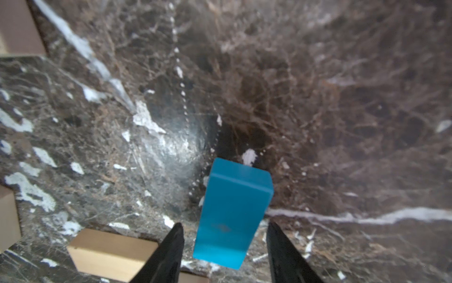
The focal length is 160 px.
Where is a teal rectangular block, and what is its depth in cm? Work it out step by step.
Pixel: (239, 193)
Edge pixels: (203, 206), (259, 222)
Apparent span = √((259 − 203)² + (222 − 206)²) = 58 px
True span ≈ 2.8 cm
Depth = focal length × true span / apparent span = 160 × 2.8 / 58 = 7.7 cm
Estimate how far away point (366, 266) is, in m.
0.102
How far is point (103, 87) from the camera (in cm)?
7.7
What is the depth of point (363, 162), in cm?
7.5
